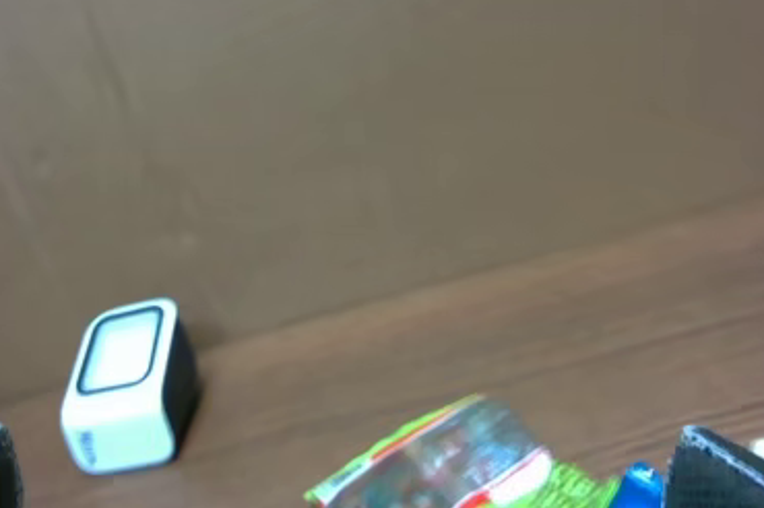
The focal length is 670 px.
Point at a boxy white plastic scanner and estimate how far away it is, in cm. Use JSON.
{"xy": [131, 393], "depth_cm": 52.8}
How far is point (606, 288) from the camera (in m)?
0.57
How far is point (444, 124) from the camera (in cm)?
60.6
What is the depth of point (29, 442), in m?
0.63
